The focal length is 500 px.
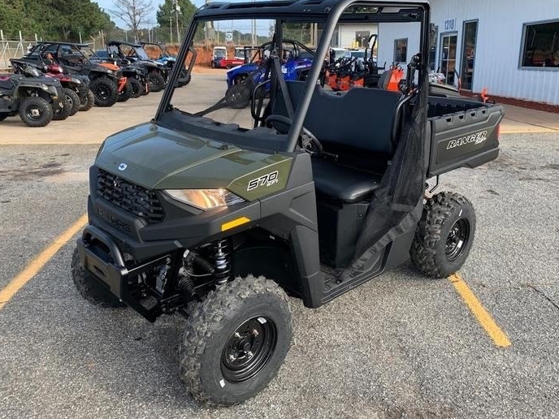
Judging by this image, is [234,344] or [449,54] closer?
[234,344]

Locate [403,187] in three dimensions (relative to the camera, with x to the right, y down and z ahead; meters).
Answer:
(0.72, -0.13, 2.86)

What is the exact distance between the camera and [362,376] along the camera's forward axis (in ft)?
8.82

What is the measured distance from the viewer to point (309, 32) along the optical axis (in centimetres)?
309

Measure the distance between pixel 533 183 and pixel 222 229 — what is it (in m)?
5.31

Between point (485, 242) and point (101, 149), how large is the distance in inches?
131

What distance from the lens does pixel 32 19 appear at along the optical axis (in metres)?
47.5

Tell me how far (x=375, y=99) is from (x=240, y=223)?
61.0 inches

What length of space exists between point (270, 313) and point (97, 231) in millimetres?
960

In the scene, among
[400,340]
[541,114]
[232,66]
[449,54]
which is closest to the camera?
[400,340]

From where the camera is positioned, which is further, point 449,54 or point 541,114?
point 449,54

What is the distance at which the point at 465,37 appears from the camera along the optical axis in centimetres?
1737

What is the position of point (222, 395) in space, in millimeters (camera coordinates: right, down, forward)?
(-270, 881, 2386)

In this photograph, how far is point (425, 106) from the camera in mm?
2886

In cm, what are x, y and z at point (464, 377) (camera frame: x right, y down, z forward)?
(99, 90, 266)

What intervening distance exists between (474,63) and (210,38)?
15.1 metres

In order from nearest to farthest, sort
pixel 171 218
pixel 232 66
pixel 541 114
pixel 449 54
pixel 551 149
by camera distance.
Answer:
pixel 171 218 → pixel 551 149 → pixel 541 114 → pixel 449 54 → pixel 232 66

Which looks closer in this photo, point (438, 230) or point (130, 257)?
point (130, 257)

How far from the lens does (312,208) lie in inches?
99.8

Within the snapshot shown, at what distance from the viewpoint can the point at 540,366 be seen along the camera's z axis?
8.95 ft

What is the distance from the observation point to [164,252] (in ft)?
7.47

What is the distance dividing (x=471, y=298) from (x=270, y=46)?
2.31 meters

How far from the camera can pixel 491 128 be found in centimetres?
372
